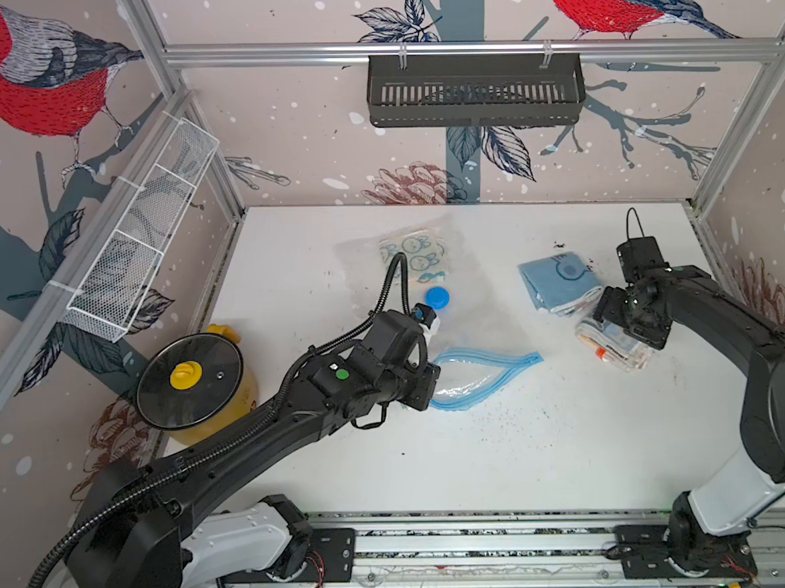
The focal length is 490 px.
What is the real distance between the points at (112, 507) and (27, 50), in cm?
63.8
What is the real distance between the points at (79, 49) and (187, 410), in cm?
60.9
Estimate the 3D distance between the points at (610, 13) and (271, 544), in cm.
102.3
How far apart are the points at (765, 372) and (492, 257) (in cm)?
67.3
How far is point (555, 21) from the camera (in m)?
0.93
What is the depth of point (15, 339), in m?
0.59
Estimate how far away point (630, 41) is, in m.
0.96
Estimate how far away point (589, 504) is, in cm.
80.9
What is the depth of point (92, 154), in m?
0.79
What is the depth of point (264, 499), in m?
0.67
